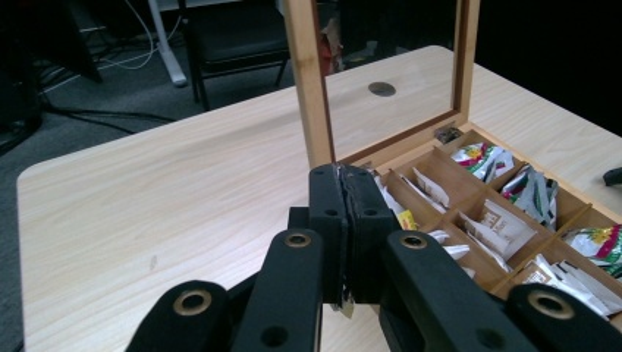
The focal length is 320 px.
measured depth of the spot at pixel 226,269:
32.7 cm.
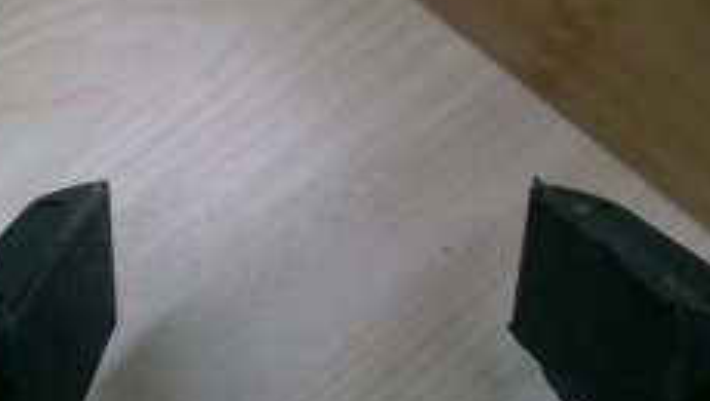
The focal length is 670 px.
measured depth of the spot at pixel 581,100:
13.8 cm.
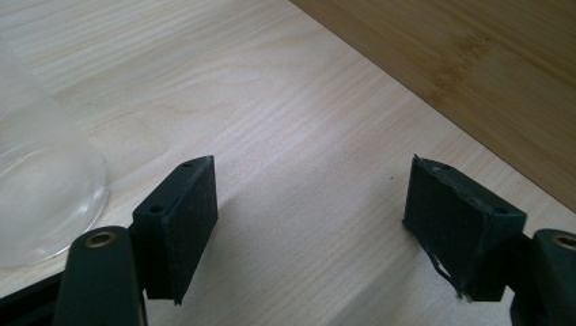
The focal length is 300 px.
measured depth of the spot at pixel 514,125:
10.7 cm.
